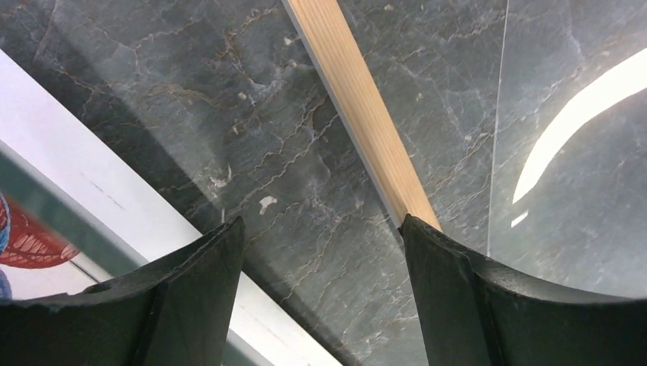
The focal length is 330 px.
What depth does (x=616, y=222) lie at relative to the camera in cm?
19.0

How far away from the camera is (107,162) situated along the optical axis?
5.12 inches

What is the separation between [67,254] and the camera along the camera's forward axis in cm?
13.9

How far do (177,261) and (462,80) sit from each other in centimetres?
14.5

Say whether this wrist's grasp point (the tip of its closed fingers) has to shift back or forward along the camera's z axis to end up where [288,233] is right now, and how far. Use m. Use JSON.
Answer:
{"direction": "forward", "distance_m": 0.020}

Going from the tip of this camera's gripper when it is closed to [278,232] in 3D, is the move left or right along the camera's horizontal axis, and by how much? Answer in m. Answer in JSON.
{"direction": "left", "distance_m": 0.024}

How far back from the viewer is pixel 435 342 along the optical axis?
0.354 ft

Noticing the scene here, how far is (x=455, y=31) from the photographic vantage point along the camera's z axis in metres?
0.153

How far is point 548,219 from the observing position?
184mm

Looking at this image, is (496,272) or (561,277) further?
(561,277)

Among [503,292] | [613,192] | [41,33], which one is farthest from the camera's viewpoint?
[613,192]

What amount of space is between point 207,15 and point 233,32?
0.040ft

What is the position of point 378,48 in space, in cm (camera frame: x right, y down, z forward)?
(2.3, -6.2, 15.1)

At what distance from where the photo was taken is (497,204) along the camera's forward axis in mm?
178

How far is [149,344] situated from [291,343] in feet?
0.385

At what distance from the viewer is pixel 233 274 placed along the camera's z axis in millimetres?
128

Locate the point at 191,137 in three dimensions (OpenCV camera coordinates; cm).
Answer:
(-6.4, -2.2, 15.2)

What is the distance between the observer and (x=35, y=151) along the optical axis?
0.125 meters

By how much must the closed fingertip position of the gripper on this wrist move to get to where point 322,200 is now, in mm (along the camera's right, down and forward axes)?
(-1, -10, 17)

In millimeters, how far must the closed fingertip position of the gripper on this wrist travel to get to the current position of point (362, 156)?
38

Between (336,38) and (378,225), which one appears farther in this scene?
(378,225)

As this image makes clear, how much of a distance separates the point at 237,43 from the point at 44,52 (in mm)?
79

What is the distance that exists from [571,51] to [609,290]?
0.147 metres

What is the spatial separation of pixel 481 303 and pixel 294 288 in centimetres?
11.9

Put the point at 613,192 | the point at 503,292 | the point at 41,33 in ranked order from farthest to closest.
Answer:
the point at 613,192 > the point at 41,33 > the point at 503,292

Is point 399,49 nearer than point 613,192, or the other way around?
point 399,49

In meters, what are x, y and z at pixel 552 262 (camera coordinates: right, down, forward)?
(0.131, 0.046, 0.192)
